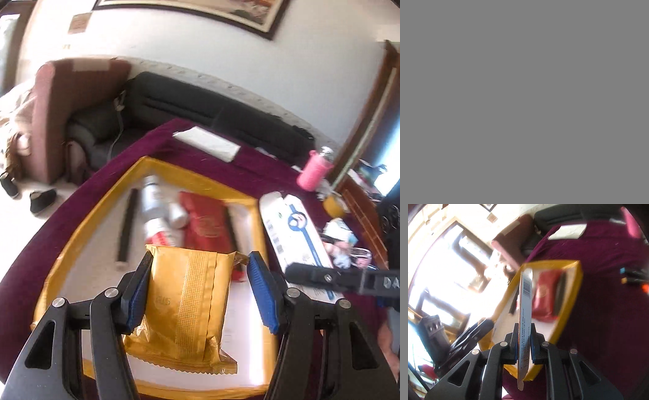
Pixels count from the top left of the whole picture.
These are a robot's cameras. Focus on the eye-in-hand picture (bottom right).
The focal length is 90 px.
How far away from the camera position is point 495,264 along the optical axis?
188.1 cm

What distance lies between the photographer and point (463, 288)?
245.3 centimetres

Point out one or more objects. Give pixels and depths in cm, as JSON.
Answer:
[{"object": "long white box", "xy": [526, 297], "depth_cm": 9.8}]

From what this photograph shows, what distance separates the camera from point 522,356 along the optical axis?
8.4 centimetres

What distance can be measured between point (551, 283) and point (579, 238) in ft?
0.927

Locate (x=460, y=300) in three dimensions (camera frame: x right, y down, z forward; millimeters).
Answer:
(-2008, -76, 2468)

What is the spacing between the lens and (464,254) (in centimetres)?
219.7

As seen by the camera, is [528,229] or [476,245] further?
[476,245]

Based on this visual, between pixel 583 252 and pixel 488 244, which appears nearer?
pixel 583 252

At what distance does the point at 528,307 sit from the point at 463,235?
3.484 meters

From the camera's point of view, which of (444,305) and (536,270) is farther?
(444,305)

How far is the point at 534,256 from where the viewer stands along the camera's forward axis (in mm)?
380

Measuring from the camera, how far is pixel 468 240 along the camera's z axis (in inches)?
82.73

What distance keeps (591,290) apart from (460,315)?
313.2 cm

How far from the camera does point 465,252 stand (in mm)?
2210

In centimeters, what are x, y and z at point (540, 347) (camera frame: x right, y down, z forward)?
(1.6, 4.1, 8.0)

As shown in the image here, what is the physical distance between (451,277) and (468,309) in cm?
122.0

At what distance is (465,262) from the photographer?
231.9 centimetres
